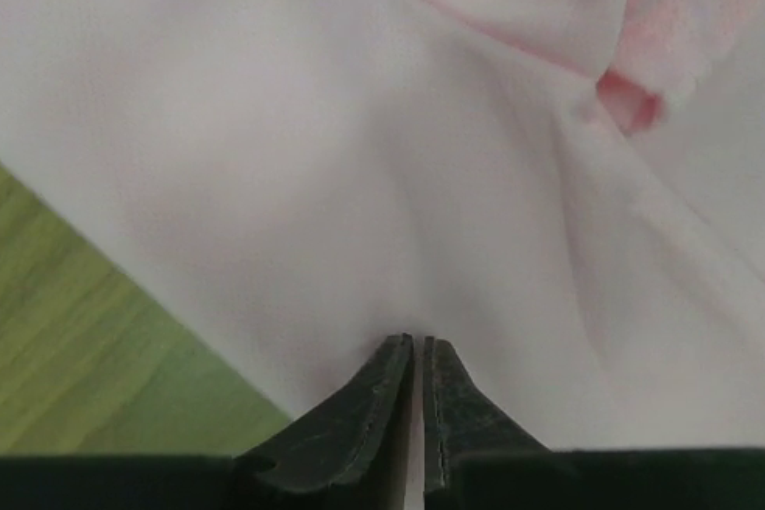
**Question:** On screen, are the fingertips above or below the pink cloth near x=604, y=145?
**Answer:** Below.

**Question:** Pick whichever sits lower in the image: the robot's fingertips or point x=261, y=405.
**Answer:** Point x=261, y=405.

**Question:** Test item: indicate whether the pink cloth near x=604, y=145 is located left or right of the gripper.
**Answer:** Right.

